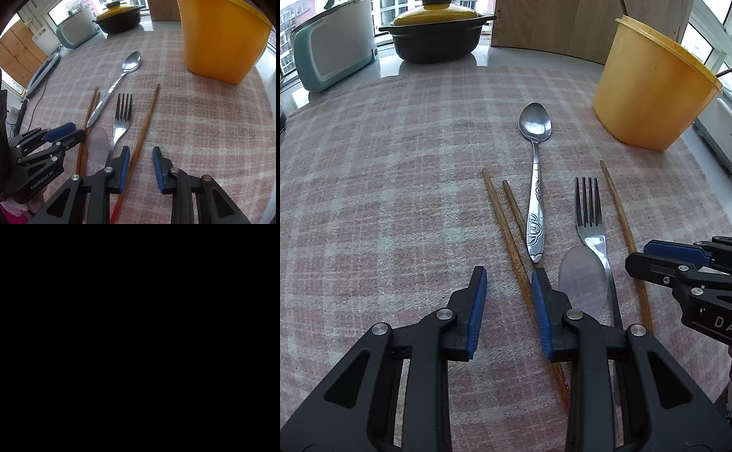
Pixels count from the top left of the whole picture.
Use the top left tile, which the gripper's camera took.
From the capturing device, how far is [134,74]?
18.4 centimetres

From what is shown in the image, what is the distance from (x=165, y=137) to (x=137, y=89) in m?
0.085

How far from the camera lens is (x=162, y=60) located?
7.34 inches

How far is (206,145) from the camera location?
0.110 m

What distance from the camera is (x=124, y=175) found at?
72mm

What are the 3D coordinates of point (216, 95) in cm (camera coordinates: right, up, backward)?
(11.8, 2.7, -13.3)

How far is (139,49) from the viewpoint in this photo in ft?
0.721

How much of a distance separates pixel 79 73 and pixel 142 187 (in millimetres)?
279

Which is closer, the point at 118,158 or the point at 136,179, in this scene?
the point at 118,158

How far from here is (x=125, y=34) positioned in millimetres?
281

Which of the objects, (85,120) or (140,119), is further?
(85,120)

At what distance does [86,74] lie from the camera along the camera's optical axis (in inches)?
8.91

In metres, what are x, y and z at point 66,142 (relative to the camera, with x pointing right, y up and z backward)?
(-0.092, -0.038, -0.115)

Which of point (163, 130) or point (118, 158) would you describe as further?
point (163, 130)

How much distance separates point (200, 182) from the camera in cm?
6.0

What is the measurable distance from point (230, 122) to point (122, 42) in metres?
0.304

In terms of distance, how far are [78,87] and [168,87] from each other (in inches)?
7.36
